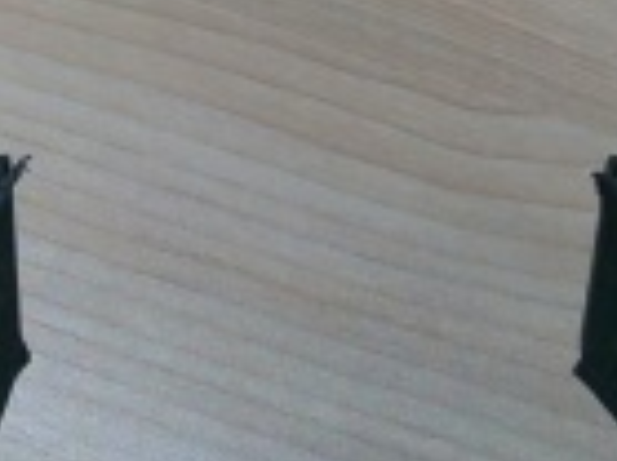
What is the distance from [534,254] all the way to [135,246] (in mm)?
69

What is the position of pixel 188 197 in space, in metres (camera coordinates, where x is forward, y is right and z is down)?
(0.171, -0.022, -0.006)

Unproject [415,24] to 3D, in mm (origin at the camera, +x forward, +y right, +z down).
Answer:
(195, 21, -42)

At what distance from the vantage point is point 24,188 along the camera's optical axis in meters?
0.168

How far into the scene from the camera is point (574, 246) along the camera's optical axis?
0.574ft

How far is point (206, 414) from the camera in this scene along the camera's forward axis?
0.153 m

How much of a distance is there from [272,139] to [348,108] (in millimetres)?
16

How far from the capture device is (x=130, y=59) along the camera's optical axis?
0.603 feet

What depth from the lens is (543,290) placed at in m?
0.170

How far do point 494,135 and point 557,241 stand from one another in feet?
0.077

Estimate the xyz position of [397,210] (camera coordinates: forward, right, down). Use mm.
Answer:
(174, 15, -4)

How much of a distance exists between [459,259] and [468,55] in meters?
0.045

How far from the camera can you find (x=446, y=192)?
177mm

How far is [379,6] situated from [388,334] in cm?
7.1

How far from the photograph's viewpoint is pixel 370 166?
17.8 centimetres

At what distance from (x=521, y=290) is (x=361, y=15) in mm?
65

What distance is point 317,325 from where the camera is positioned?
6.39 inches

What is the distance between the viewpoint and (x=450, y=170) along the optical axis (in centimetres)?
18.0
